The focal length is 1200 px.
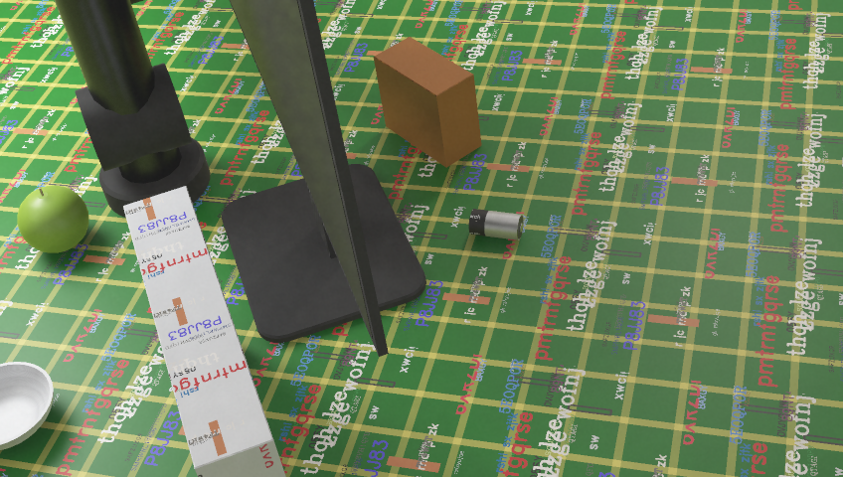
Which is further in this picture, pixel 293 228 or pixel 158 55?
pixel 158 55

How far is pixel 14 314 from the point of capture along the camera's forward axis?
1204 millimetres

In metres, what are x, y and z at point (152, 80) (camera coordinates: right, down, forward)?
(-0.275, -0.161, 1.220)

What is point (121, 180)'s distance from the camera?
1.28 metres

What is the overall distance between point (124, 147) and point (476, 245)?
0.38 meters

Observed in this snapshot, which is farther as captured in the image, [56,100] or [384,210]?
[56,100]

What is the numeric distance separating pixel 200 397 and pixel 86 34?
47.4 cm

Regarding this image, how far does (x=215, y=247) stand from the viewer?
124.0 cm

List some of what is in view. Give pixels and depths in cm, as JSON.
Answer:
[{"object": "battery", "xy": [496, 224], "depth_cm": 118.1}]

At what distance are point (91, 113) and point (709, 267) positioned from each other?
2.068ft

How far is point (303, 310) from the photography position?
3.753 feet

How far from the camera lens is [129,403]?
1.10 metres

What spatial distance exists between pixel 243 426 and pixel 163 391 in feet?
1.06

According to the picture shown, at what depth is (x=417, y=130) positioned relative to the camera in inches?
51.10

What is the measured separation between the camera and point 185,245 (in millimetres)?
944

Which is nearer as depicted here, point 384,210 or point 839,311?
point 839,311

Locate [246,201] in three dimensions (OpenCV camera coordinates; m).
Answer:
(-0.187, -0.040, 1.274)

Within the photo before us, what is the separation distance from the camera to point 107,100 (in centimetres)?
120.3
